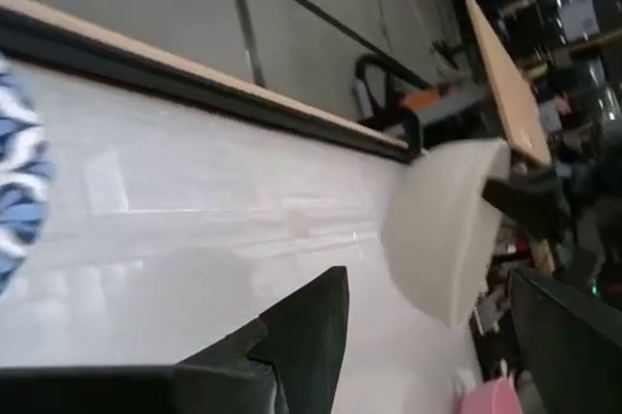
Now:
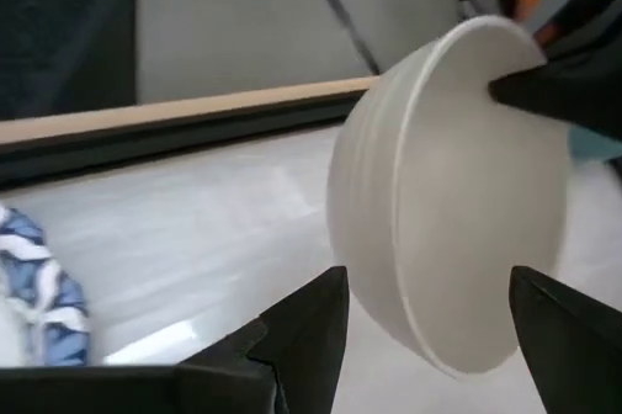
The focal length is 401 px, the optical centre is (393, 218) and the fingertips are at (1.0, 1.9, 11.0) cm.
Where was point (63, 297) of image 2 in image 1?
[35, 165]
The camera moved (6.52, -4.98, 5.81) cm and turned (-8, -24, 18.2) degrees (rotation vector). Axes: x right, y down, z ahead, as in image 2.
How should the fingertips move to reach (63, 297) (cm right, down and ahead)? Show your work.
Same point in image 1: (35, 165)
Lens distortion: small
With the camera's turn undone = (35, 165) rotated by (8, 24, -18.2) degrees = (254, 193)
Disparity in x = 254 − 63 = 191 px
Pixels from centre = 254 − 393 = -139 px
Depth = (focal length × move right − pixels from centre × move ahead) / disparity = (401 × 6.52 − (-139) × 5.81) / 191 = (2614.52 − (-807.59)) / 191 = 3422.11 / 191 = 17.9 cm
Right of the camera ≈ -15.0 cm
Down from the camera ≈ 3.6 cm
Offset = (right, down, depth) − fingertips = (-15.0, 3.6, 17.9) − (1.0, 1.9, 11.0) = (-16.0, 1.7, 6.9) cm
Between the fingers? no
